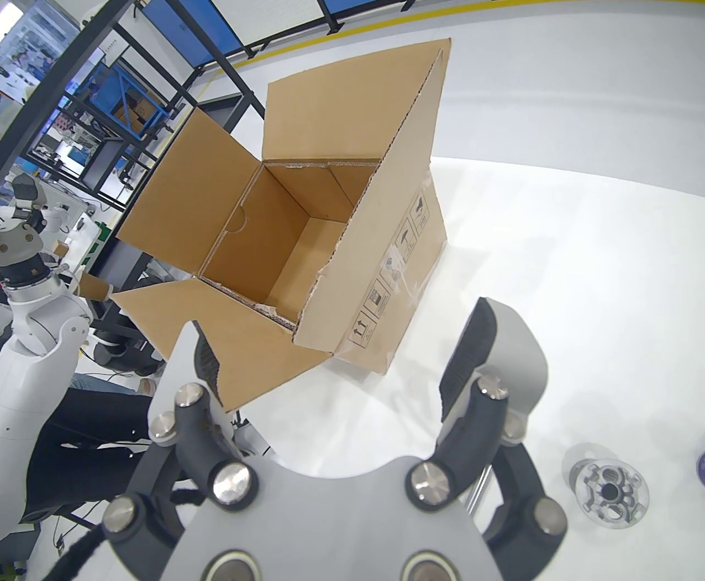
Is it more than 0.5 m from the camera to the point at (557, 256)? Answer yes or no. no
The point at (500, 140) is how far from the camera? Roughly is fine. 120 cm
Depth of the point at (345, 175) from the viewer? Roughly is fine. 37 cm
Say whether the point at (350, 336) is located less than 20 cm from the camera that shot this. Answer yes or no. no
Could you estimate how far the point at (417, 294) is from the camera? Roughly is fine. 39 cm
